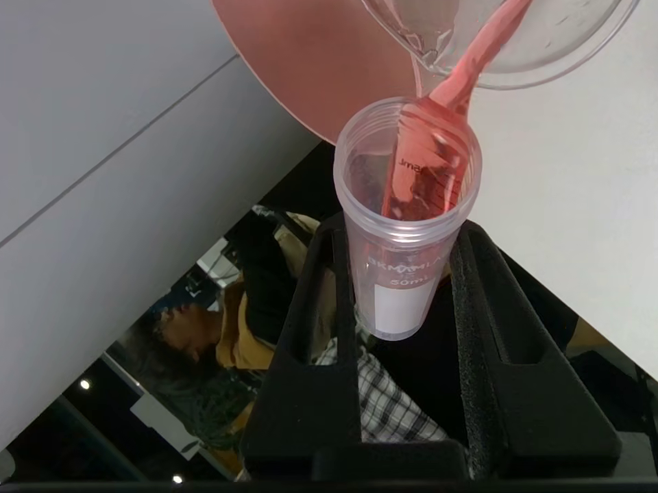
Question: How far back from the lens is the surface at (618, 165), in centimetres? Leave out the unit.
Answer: 23.2

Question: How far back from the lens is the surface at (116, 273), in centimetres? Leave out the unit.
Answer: 54.3

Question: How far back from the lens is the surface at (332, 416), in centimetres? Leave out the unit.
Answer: 7.2

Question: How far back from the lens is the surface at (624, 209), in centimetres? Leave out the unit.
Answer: 25.2

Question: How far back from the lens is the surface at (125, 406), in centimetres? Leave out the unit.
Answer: 336.1

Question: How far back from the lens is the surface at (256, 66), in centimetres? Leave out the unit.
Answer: 27.7

